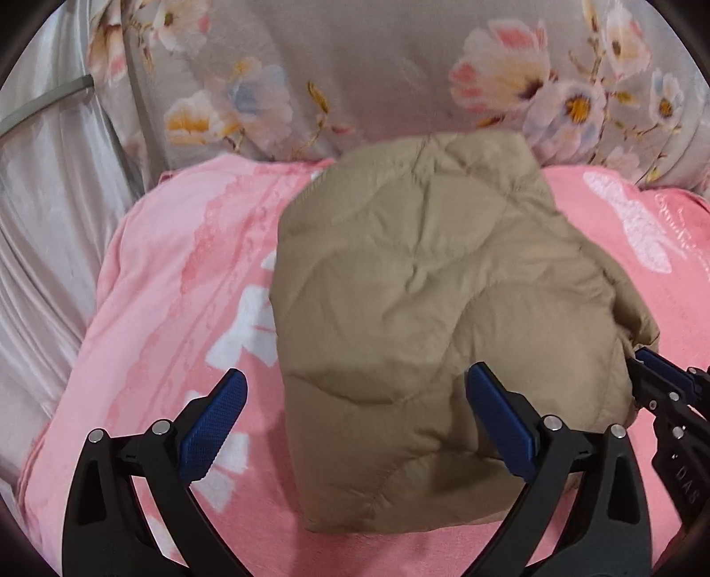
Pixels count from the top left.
Ranking the spot at pixel (348,518) and the spot at pixel (260,504) by depth, the farther comes out as the spot at pixel (260,504).
distance from the spot at pixel (567,242) to the spot at pixel (260,504) is roughly 30 cm
The distance from the camera to the spot at pixel (427,119) is 38 cm.
Ranking the spot at pixel (288,118) and the spot at pixel (491,178) by depth, the farther comes out as the spot at pixel (288,118).
Looking through the camera, the spot at pixel (312,245) is about 18 cm away.
The camera is separated from the spot at pixel (567,242) by 14 cm.
